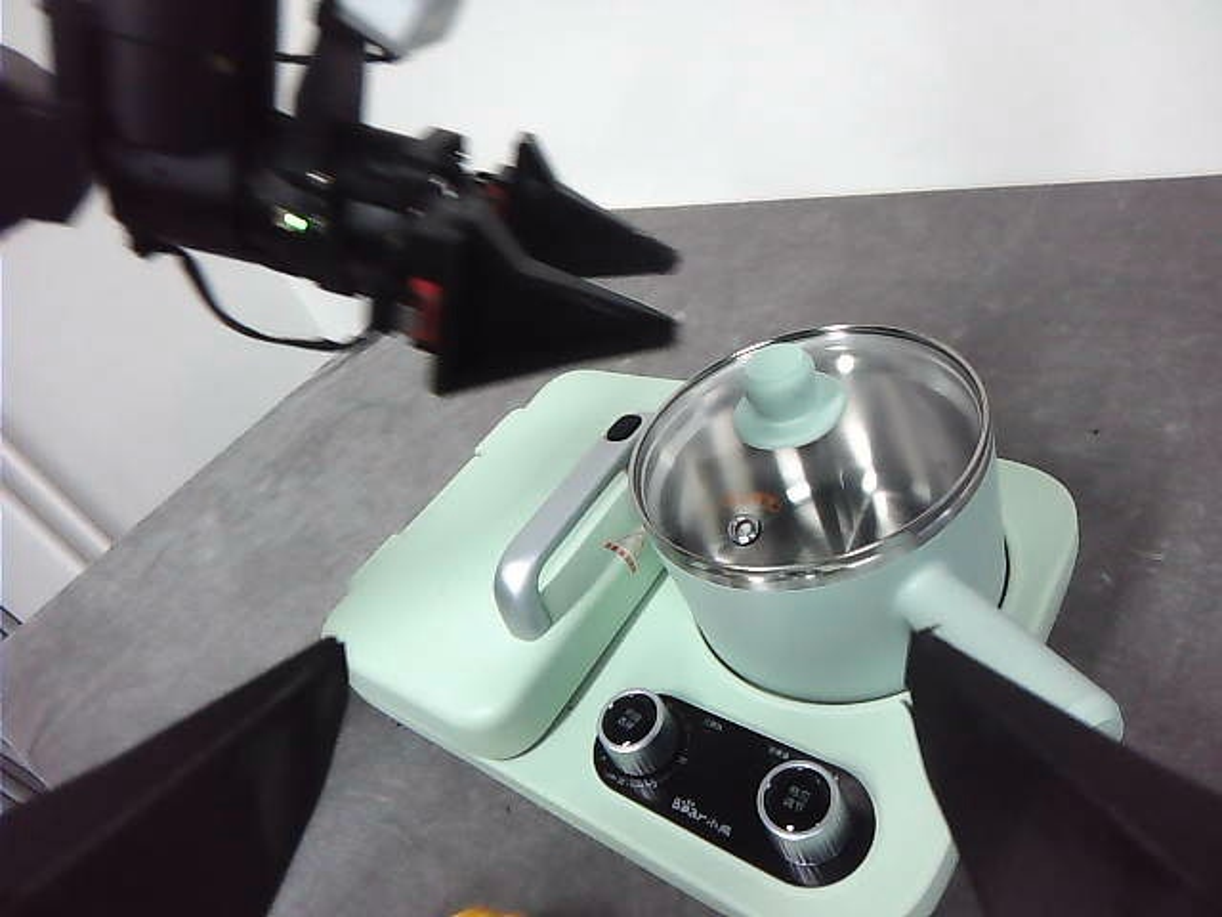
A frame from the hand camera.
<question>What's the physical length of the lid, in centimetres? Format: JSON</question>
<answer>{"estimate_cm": 15.5}</answer>
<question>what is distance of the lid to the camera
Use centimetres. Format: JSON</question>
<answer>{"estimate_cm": 37.2}</answer>
